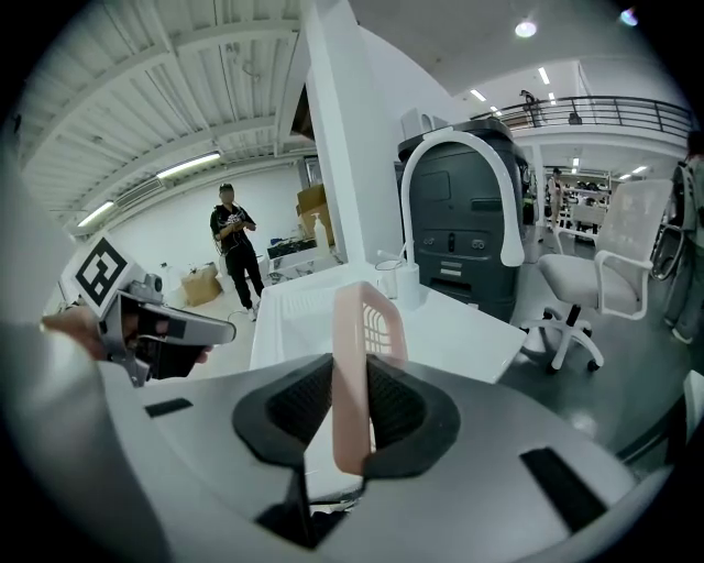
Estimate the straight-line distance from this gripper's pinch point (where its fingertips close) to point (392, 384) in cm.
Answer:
4.2

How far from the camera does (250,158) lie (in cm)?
294.0

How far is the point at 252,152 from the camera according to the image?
9.296 ft

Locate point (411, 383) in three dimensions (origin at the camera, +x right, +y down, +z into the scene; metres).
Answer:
(0.027, 0.049, 0.065)

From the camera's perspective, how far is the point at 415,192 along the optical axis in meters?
0.725

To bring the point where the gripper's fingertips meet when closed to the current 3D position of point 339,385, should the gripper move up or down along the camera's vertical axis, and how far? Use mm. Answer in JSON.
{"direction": "down", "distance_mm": 20}

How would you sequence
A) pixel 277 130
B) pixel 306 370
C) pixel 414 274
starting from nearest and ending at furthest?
1. pixel 306 370
2. pixel 414 274
3. pixel 277 130

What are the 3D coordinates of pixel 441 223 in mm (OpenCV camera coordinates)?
(403, -232, 674)

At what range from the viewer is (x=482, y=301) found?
63.6cm

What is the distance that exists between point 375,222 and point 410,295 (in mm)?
457

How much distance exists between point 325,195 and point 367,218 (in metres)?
1.157

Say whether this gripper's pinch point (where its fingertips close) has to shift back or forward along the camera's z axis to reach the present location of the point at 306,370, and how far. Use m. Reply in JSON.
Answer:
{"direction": "back", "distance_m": 0.024}

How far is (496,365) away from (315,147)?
14.121ft

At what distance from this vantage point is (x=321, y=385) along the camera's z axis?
9.0cm

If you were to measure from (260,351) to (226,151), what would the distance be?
3.816m

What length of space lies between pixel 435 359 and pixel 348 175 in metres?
0.720

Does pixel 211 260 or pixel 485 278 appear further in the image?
pixel 211 260

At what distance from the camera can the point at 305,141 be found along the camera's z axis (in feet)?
9.006

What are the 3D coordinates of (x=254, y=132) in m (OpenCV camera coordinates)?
(-1.733, -2.550, 2.144)

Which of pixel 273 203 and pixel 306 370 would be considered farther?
pixel 273 203

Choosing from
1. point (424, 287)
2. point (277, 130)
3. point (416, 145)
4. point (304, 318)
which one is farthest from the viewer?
point (277, 130)

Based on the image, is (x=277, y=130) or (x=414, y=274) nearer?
(x=414, y=274)

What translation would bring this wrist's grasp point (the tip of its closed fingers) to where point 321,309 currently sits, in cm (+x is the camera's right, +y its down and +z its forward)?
(-9.7, 6.5, 45.3)

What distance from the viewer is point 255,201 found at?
3.444 m

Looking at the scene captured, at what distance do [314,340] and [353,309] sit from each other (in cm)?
46.6

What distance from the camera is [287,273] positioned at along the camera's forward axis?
0.922 metres

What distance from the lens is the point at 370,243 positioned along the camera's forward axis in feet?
2.475
